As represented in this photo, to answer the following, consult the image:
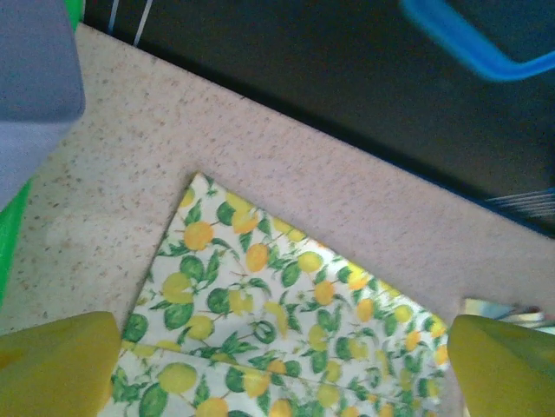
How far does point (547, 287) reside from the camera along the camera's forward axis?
1.881 feet

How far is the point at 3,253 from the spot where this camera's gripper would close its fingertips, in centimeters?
10.9

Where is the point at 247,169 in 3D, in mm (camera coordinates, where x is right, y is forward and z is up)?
(-26, 291, 33)

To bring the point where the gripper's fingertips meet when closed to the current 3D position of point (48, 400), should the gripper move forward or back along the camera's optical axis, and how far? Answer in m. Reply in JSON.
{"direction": "back", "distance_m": 0.024}

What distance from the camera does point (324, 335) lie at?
1.012 feet

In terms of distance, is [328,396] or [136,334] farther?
[328,396]

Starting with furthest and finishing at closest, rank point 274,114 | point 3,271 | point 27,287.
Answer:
1. point 274,114
2. point 27,287
3. point 3,271

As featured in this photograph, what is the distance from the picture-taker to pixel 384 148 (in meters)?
0.377

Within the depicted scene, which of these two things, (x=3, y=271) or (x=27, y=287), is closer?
(x=3, y=271)

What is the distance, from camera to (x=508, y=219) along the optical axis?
0.530 metres

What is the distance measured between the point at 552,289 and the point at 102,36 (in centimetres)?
74.7

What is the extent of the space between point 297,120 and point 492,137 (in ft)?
0.626

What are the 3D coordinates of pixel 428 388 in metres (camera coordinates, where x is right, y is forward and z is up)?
(0.170, 0.374, -0.202)

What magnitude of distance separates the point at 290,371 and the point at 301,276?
0.079 metres

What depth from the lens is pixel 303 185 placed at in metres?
0.321

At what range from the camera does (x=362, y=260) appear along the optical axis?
350 millimetres

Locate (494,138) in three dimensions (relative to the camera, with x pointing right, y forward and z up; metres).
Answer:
(0.212, 0.327, 0.068)

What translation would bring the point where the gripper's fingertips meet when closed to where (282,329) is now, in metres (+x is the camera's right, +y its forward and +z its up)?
(0.003, 0.194, -0.069)

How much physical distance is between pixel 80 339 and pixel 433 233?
0.418 meters

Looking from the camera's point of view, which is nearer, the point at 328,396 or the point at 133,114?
the point at 133,114

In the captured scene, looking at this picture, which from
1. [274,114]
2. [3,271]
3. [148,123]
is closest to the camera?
[3,271]

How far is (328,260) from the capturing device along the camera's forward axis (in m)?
0.322

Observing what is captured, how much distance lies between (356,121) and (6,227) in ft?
0.938

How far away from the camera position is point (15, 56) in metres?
0.121

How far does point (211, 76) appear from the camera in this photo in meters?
0.283

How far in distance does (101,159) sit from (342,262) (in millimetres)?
225

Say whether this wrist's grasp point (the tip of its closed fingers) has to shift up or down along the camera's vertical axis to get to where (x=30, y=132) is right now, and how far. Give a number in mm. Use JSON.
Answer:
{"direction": "up", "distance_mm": 60}
